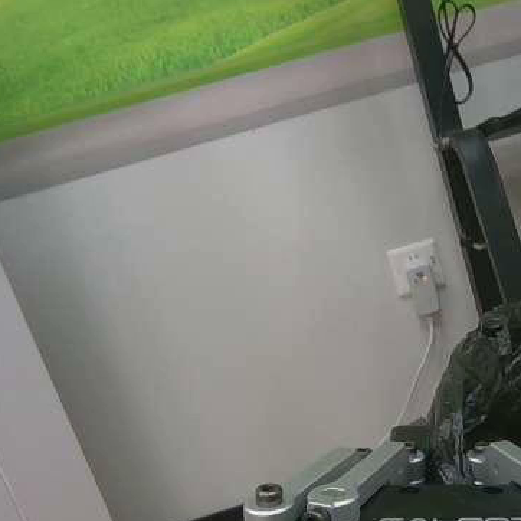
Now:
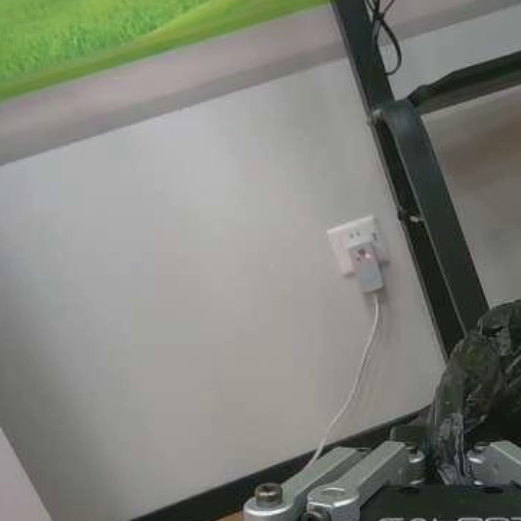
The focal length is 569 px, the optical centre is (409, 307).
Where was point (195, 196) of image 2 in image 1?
[261, 213]
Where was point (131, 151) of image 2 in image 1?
[205, 168]
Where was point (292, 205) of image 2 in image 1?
[354, 225]
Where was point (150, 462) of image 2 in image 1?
[202, 469]
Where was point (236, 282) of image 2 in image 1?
[296, 298]
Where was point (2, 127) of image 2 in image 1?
[88, 142]
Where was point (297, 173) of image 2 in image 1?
[360, 194]
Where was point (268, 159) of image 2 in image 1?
[334, 179]
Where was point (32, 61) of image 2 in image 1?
[120, 81]
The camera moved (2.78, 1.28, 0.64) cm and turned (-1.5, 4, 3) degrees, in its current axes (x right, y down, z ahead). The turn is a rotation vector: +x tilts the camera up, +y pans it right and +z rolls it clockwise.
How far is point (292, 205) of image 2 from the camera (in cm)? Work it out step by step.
In image 1: (354, 225)
Lens distortion: small
Without the rotation = (354, 225) rotated by (1.5, -4, -3) degrees = (309, 213)
Disparity in x = 309 - 292 = 17 px
Pixels from centre = 309 - 409 = -100 px
Depth = (focal length * move right - pixels from centre * move ahead) / disparity = (569 * 2.78 - (-100) * 0.64) / 17 = (1581.82 - (-64)) / 17 = 1645.82 / 17 = 96.8 cm
